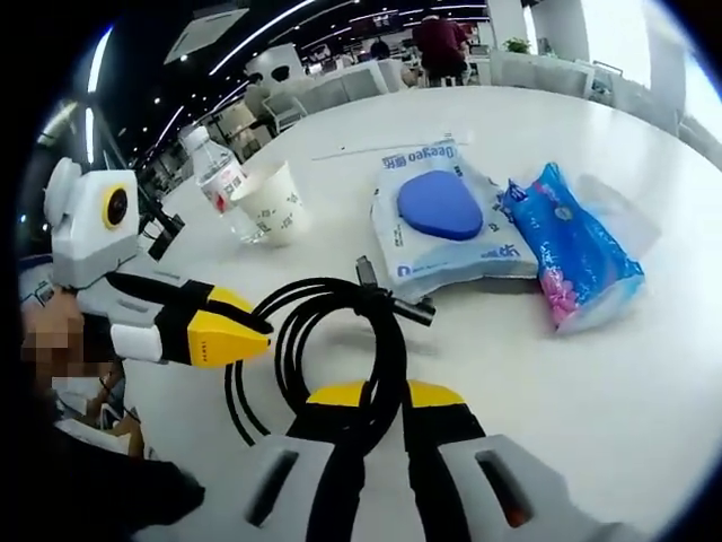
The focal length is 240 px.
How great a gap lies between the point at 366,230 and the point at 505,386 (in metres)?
0.20

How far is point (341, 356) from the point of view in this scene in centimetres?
17.2

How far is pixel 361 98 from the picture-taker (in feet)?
2.88

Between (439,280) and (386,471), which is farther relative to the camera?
(439,280)

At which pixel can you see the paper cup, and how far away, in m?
[274, 200], 0.226 m

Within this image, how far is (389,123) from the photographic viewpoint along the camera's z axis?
0.47 meters

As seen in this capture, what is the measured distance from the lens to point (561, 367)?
11.9 centimetres

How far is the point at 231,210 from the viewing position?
25.2cm

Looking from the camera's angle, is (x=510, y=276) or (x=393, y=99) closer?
(x=510, y=276)

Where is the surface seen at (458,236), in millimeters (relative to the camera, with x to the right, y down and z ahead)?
(65, -33, 194)

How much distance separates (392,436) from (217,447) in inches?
6.75

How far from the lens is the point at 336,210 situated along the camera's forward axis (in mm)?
291

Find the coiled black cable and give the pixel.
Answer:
[339, 339]

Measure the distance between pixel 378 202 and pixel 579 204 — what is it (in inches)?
7.62

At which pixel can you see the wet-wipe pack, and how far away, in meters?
(441, 219), 0.207 meters

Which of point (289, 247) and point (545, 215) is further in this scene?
point (289, 247)

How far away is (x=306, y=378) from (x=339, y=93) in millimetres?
1147

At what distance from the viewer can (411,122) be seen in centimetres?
44.5

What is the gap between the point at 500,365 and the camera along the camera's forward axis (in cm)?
13.6

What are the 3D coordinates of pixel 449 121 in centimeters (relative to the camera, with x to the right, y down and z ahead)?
(14.1, -31.9, 40.5)
